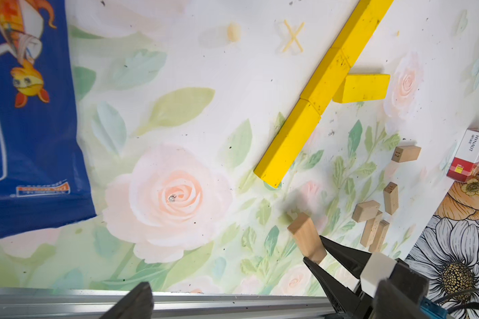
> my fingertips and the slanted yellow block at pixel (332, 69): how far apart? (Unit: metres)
0.212 m from the fingertips.
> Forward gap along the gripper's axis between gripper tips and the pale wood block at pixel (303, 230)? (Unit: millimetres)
Around 161 mm to go.
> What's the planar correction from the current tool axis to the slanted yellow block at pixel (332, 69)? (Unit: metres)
It's 0.069 m right and 0.067 m up in the gripper's frame.
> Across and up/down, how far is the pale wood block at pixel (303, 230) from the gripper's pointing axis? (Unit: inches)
The alignment correction needed for the pale wood block at pixel (303, 230) in the end effector's frame is 1.9 in right and 4.3 in down.
